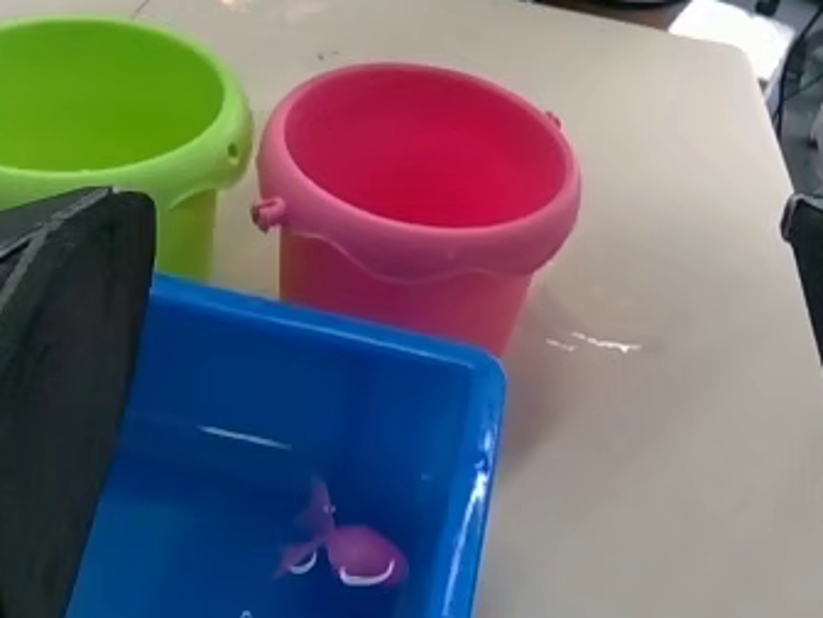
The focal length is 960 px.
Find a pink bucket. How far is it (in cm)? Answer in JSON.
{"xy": [385, 248], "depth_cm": 29.0}
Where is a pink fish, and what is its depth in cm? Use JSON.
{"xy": [363, 560], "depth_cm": 28.1}
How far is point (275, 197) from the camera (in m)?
0.306
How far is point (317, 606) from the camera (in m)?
0.271
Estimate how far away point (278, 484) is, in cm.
29.0
